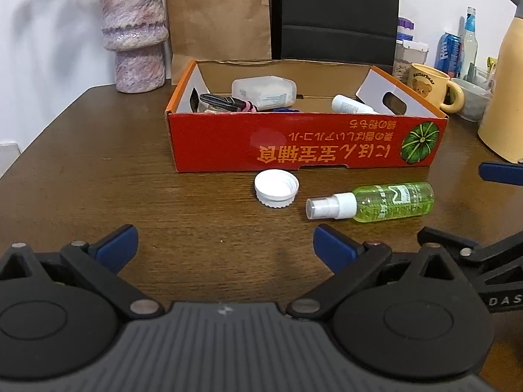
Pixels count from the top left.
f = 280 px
Prompt: How far away does the yellow mug sit from the point where this was shot? (Unit: inches)
Response: Estimated at 17.1 inches.

Prompt: How far away does the box near (312,136) sit from the point where this was shot? (Unit: inches)
Response: Estimated at 10.7 inches.

Prompt: How far away does the white cap near (275,186) sit from the point where this was shot? (Unit: inches)
Response: Estimated at 10.0 inches.

Prompt: Do you know how wide the white cap near (275,186) is? (Unit: inches)
Response: About 1.6 inches.

Prompt: Please estimate how far the white cap near (275,186) lies from the yellow mug near (431,82). (Unit: inches)
Response: I'd say 17.9 inches.

